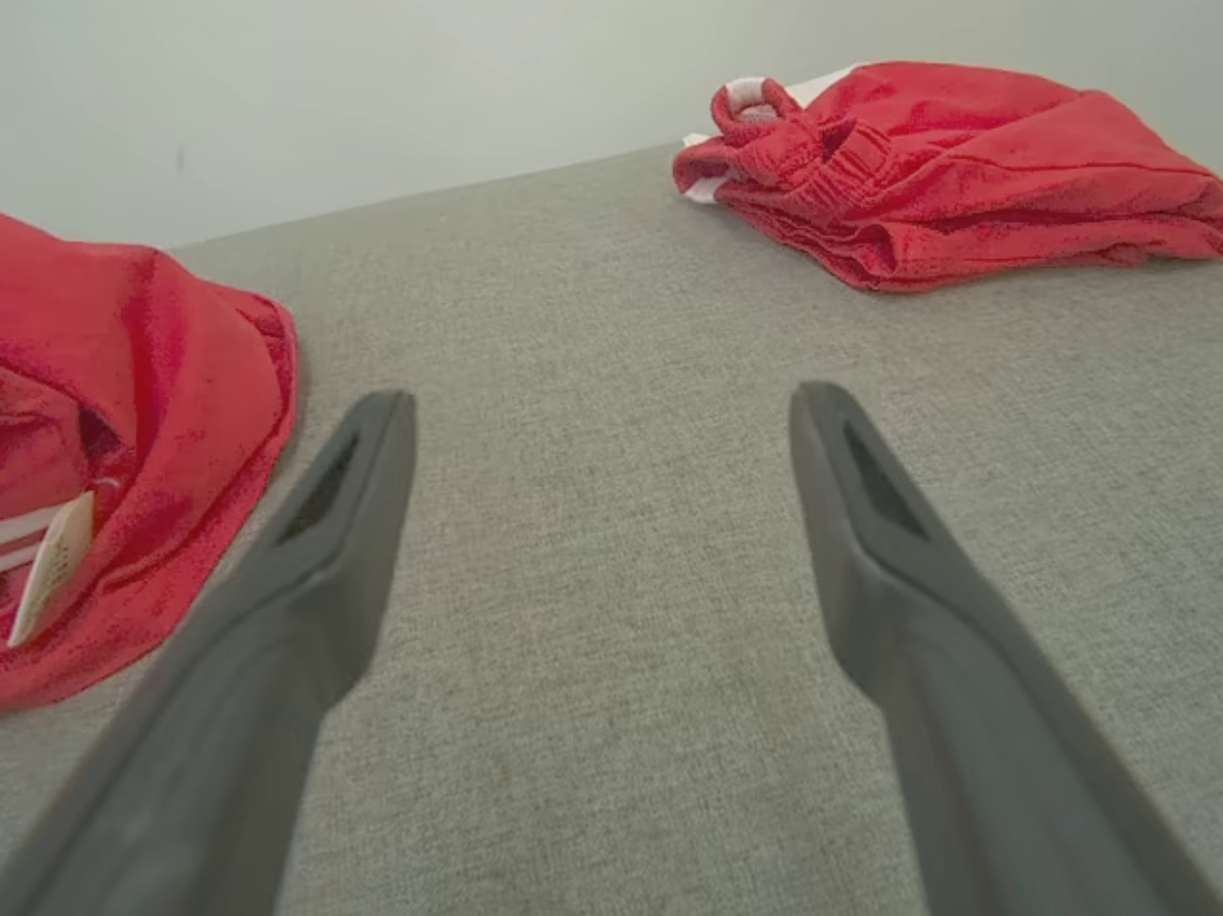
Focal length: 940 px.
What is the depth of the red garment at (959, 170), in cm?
33.9
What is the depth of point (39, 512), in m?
0.215
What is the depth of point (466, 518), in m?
0.251
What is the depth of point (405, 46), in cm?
59.2
